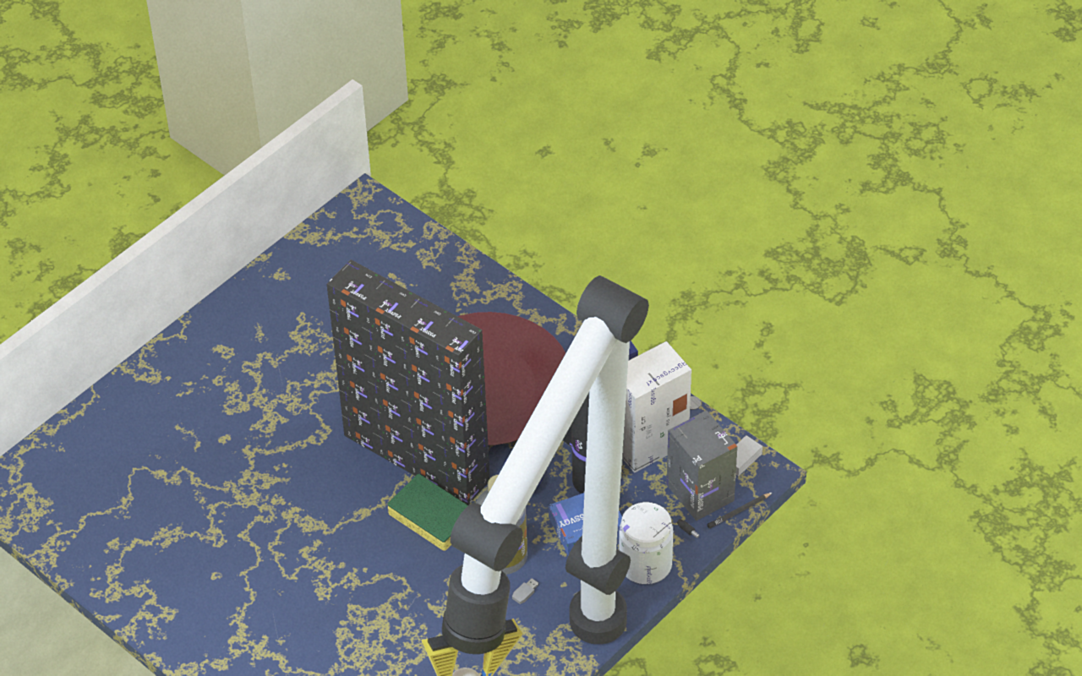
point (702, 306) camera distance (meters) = 5.04
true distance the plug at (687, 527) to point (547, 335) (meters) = 0.38
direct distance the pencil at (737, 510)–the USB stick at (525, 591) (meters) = 0.31
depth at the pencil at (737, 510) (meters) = 3.72
